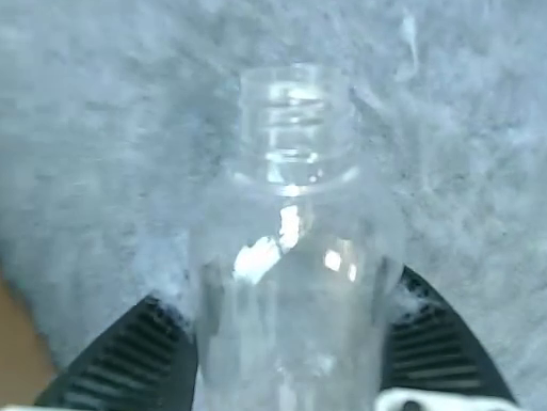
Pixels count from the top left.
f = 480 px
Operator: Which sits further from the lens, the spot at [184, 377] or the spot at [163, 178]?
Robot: Looks like the spot at [163, 178].
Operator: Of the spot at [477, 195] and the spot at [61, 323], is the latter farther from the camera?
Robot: yes
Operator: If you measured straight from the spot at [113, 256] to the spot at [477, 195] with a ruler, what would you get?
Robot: About 10.6 cm.
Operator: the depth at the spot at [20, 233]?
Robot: I'd say 14.6 cm.
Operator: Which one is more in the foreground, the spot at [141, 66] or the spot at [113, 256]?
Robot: The spot at [141, 66] is closest.
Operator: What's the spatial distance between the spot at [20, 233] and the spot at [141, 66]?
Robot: Roughly 6.7 cm.
